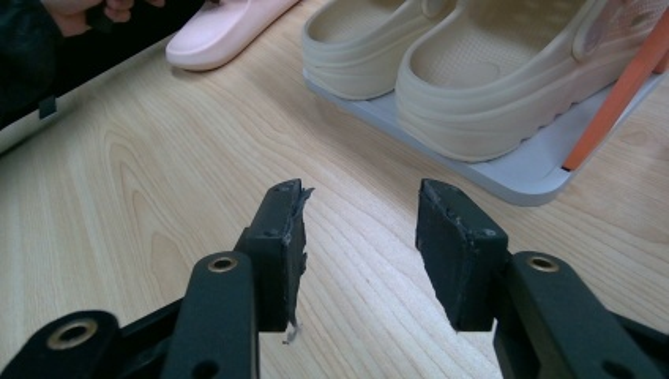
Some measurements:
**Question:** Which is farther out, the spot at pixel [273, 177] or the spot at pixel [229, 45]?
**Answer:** the spot at pixel [229, 45]

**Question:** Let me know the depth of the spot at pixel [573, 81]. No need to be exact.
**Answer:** about 20 centimeters

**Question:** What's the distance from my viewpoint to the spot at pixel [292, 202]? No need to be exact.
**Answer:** about 9 centimeters

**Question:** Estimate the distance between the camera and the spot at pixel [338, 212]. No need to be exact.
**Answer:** about 23 centimeters

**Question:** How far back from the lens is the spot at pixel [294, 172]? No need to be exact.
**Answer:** about 26 centimeters

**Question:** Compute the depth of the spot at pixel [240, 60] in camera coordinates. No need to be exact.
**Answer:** about 39 centimeters

